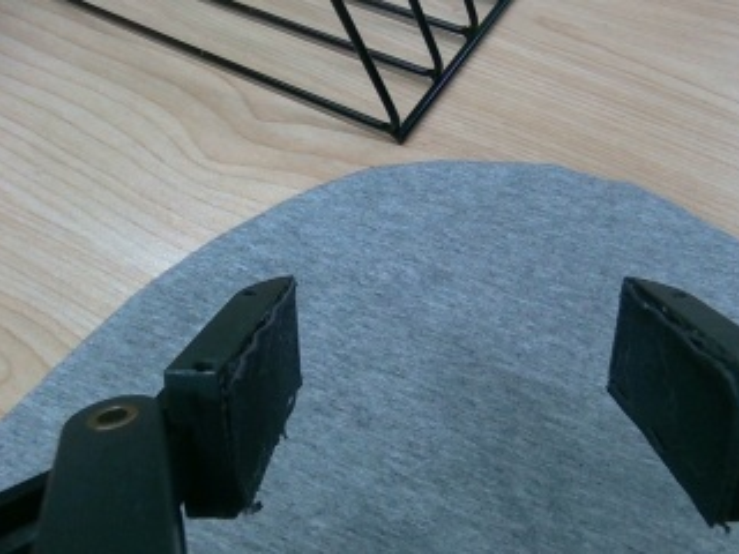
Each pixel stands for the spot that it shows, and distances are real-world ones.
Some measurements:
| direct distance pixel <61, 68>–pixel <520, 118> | 19 cm |
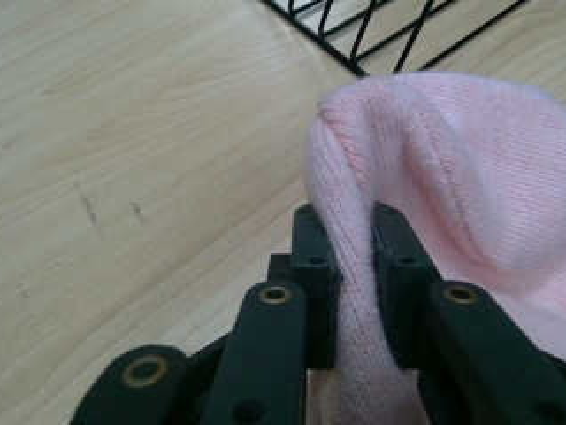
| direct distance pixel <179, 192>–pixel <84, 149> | 7 cm |
